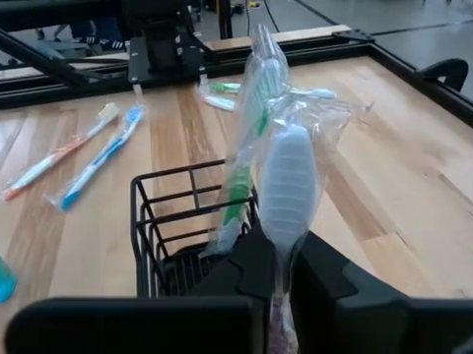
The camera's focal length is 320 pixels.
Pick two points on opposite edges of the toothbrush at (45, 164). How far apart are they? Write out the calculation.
Actual size ≈ 18.1 cm
Opposite edges: (4, 199), (117, 106)
Size in the image = √((117 − 4)² + (199 − 106)²) = 146 px
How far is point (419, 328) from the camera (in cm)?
3.4
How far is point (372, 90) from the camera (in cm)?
49.0
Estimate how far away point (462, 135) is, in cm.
39.5
